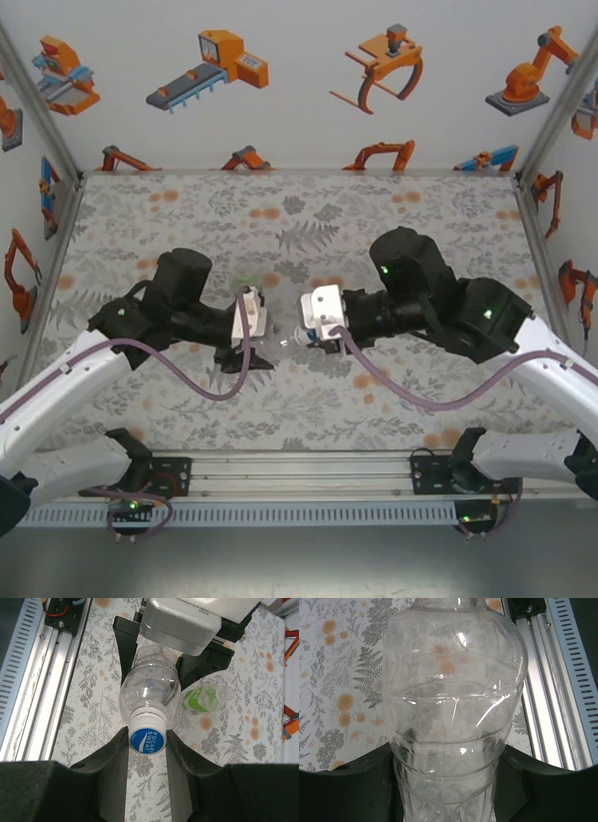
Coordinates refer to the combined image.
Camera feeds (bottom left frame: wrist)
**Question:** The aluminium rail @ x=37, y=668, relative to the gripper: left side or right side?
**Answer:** Left.

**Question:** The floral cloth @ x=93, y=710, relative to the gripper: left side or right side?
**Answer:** Left.

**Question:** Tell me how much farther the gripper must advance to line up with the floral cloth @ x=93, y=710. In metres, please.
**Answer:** 0.194 metres.

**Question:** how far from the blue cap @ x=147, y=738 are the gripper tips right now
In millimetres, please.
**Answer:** 16 millimetres.

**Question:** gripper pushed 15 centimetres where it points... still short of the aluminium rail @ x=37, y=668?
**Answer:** Yes.

